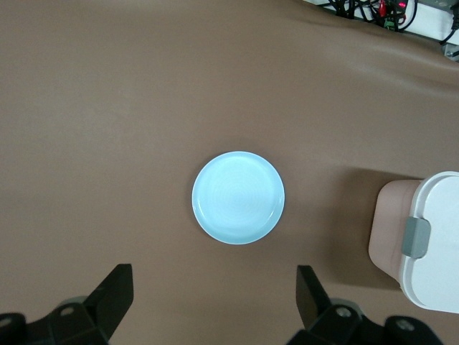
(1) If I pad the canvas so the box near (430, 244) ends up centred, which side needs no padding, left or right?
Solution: left
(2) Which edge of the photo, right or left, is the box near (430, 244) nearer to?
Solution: right
